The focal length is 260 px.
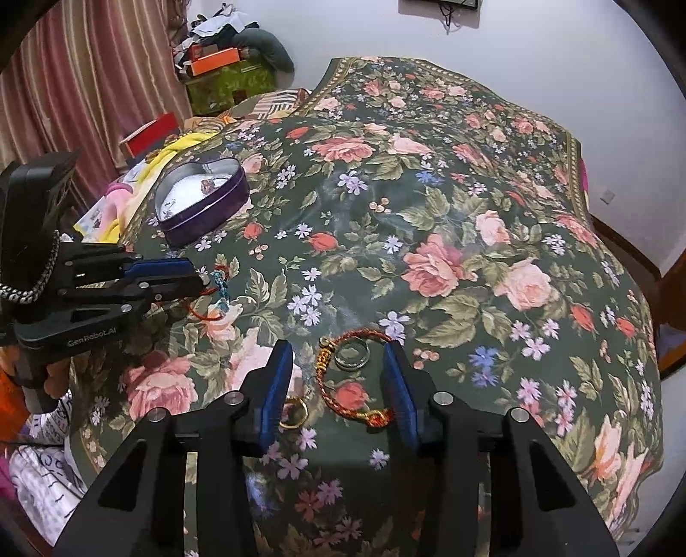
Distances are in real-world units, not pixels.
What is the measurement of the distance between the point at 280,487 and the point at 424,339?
0.12 metres

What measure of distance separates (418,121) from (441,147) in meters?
0.22

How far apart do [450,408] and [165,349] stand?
17.9 centimetres

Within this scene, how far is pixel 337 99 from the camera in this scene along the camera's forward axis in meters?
0.50

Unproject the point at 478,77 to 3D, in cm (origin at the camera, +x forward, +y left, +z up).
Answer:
(89.9, -74.1, 105.8)

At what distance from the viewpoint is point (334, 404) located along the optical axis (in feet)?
0.44

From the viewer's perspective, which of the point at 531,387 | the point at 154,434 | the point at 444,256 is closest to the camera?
the point at 154,434

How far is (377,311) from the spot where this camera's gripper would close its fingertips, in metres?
0.06

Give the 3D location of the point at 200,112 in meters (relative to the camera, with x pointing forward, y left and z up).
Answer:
(1.343, 0.901, 1.146)

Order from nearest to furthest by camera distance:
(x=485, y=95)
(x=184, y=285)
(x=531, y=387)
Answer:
(x=531, y=387) < (x=184, y=285) < (x=485, y=95)

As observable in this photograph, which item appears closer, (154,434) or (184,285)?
(154,434)

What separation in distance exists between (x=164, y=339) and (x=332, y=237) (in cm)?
15.5

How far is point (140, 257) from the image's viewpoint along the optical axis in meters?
0.17

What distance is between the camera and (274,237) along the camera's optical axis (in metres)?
0.22

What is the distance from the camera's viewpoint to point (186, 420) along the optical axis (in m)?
0.07

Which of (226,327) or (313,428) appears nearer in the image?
(313,428)

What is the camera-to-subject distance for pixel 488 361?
0.378 ft

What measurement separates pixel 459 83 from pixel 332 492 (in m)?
0.89

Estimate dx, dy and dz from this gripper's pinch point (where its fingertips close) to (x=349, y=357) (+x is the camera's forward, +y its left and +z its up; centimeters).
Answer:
(2.8, -0.8, -0.9)

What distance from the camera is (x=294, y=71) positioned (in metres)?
1.32

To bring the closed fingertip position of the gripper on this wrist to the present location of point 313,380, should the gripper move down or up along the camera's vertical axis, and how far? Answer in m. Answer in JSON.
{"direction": "down", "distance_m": 0.021}

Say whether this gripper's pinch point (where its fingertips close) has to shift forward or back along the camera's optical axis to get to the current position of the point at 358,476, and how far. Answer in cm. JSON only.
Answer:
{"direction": "back", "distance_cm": 2.7}

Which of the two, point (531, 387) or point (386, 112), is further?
point (386, 112)

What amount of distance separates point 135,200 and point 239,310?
1.105 feet

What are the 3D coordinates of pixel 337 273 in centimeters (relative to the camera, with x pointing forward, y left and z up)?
(19.4, -0.2, 0.7)

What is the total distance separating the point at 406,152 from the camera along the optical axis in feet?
0.82

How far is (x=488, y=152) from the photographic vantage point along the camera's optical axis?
442mm
